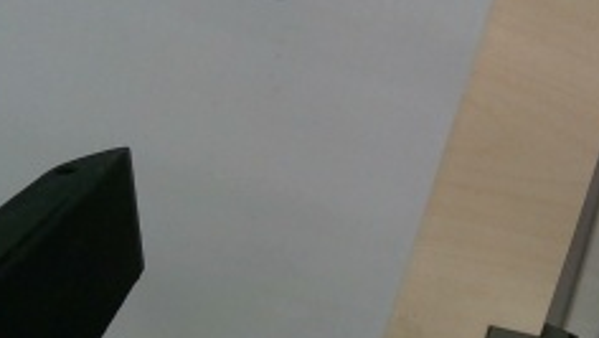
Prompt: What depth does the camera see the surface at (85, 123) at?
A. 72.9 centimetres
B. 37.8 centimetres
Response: B

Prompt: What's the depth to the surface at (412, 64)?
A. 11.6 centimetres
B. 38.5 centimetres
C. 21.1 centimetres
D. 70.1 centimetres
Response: B

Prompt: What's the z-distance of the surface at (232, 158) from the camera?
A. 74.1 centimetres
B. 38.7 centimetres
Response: B

